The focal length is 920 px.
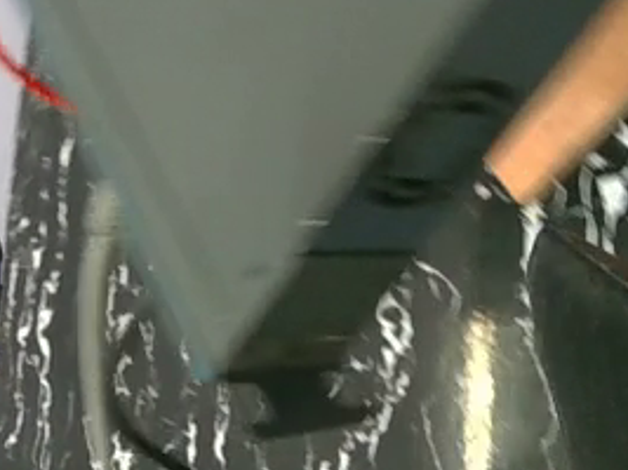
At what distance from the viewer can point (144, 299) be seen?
0.77 meters

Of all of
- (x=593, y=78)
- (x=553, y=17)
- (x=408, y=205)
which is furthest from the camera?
(x=593, y=78)

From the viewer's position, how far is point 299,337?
9.03 inches

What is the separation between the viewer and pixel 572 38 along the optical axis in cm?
19.1

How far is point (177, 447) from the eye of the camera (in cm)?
72.2

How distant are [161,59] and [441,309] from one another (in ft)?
1.12

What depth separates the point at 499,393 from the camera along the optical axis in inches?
20.40

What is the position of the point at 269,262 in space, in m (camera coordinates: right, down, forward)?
(-0.010, 0.006, 0.207)

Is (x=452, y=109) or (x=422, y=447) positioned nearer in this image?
(x=452, y=109)

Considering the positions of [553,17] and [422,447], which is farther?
[422,447]

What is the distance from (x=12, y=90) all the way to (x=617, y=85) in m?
0.71

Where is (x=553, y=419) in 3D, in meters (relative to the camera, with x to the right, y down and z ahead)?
(0.123, 0.094, 0.494)

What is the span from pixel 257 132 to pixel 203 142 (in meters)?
0.02

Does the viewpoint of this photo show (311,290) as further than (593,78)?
No

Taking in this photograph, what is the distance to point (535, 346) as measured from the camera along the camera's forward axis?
50.4 cm

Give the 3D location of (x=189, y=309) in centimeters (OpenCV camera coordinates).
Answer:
(-3.1, 1.8, 22.8)

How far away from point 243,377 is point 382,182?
0.06 meters

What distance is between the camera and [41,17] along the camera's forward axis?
0.952ft

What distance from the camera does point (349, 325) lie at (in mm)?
239

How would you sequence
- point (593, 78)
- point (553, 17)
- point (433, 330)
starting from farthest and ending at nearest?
1. point (433, 330)
2. point (593, 78)
3. point (553, 17)

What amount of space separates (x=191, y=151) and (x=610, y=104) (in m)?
0.30

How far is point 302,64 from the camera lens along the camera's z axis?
0.653ft

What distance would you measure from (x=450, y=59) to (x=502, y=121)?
32 mm
